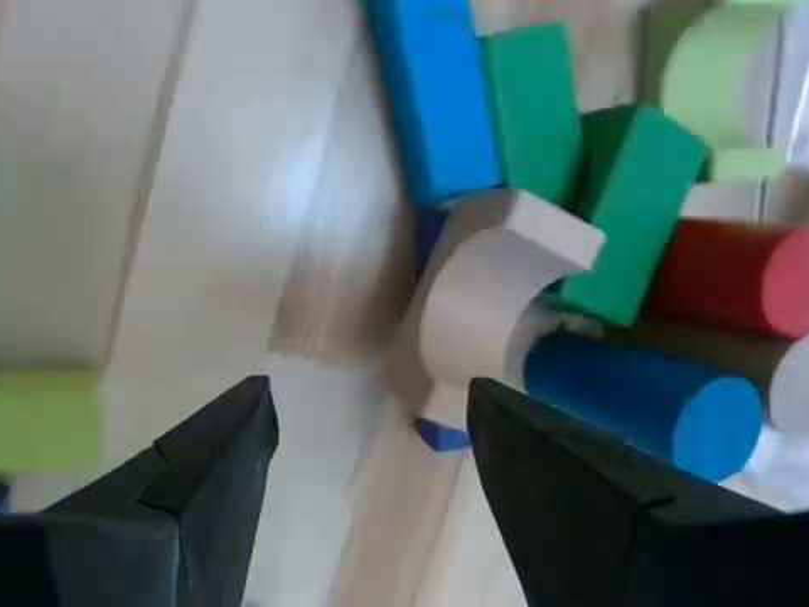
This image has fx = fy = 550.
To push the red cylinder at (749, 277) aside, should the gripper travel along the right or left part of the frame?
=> right
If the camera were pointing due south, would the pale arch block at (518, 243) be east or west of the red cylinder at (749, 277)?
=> east
